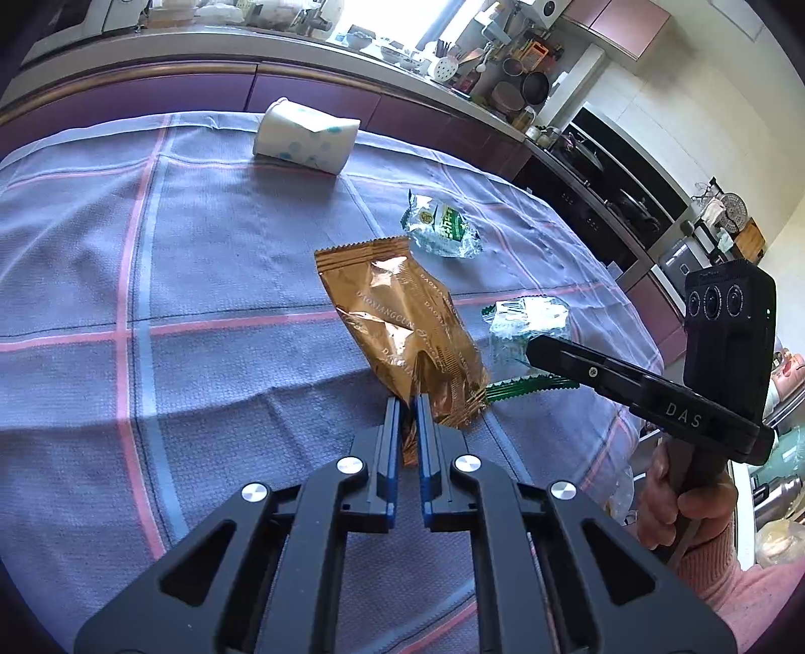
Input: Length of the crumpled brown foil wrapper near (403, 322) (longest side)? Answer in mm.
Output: Around 103 mm, longest side.
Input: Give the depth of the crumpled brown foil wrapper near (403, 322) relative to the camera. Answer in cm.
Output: I'd say 13.6 cm.
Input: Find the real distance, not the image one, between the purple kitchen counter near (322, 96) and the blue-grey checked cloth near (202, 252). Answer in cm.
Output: My estimate is 59.2 cm.
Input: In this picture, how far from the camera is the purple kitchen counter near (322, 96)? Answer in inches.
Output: It's about 20.3 in away.
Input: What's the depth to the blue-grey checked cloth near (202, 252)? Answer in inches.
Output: 5.5 in, roughly.
